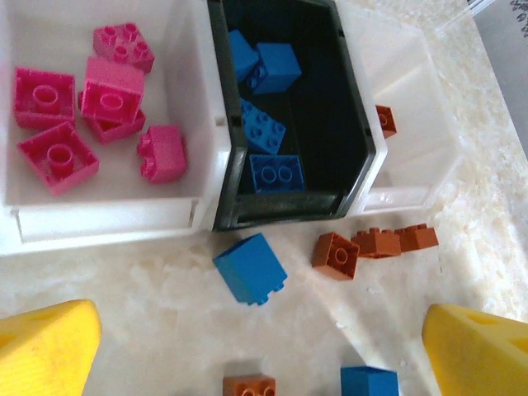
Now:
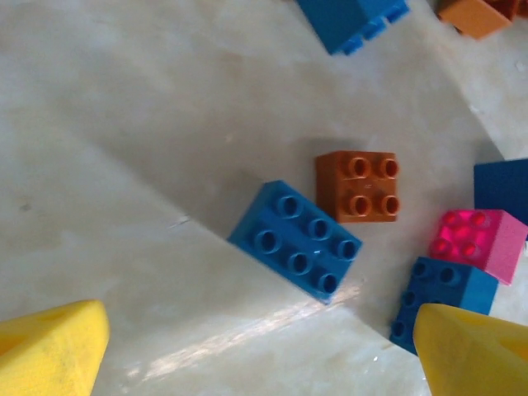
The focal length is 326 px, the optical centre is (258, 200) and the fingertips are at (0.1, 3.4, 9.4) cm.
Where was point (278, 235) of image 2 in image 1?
out of view
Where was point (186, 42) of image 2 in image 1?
[141, 305]
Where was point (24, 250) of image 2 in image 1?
out of view
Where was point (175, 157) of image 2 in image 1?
[122, 391]
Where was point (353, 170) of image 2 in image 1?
out of view
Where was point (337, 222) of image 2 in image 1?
out of view
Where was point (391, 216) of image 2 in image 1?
out of view
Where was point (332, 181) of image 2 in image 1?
out of view
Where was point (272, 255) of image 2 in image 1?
out of view
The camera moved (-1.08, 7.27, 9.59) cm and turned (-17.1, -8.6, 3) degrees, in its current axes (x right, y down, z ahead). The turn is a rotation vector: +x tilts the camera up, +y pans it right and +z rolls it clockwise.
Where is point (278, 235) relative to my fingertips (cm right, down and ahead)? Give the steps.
Same point in image 1: out of view, so can't triangulate
Estimated depth ≈ 12.5 cm
Right of the camera = (x - centre x) · depth / focal length = (278 - 258) · 12.5 / 326 = 0.8 cm
Down from the camera = (y - centre y) · depth / focal length = (235 - 200) · 12.5 / 326 = 1.3 cm
Offset = (right, down, depth) - fingertips = (0.8, 1.3, 12.5) - (0.1, 3.4, 9.4) = (0.7, -2.1, 3.1) cm
Between the fingers? no
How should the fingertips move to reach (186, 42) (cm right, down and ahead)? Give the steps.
Same point in image 1: (141, 305)
Lens distortion: small
Without the rotation = (141, 305) rotated by (17.1, 8.6, -3) degrees = (201, 206)
Disparity in y = 206 - 42 = 164 px
Pixels from centre = 206 - 200 = 6 px
Depth = (focal length · move down - pixels from centre · move ahead) / disparity = (326 · 7.27 - 6 · 9.59) / 164 = (2370.02 - 57.54) / 164 = 2312.48 / 164 = 14.1 cm
Right of the camera = (x - centre x) · depth / focal length = (186 - 258) · 14.1 / 326 = -3.1 cm
Down from the camera = (y - centre y) · depth / focal length = (42 - 200) · 14.1 / 326 = -6.8 cm
Offset = (right, down, depth) - fingertips = (-3.1, -6.8, 14.1) - (0.1, 3.4, 9.4) = (-3.2, -10.2, 4.7) cm
Between the fingers? no
